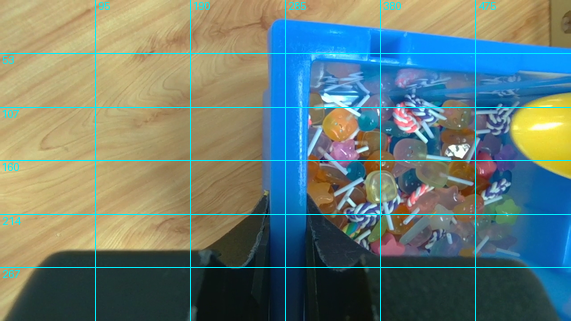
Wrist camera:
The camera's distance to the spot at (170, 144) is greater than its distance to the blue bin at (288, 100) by 10.3 centimeters.
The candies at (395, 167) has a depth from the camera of 21.7 centimeters.
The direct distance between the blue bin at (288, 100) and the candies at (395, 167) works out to 14.6 centimeters.
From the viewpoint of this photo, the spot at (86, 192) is 19.4 centimeters away.
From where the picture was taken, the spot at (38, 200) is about 18.9 centimeters away.
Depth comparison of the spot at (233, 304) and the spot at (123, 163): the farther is the spot at (123, 163).
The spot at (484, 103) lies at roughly 22.3 centimeters from the camera.
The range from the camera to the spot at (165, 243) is 20.8 centimeters.
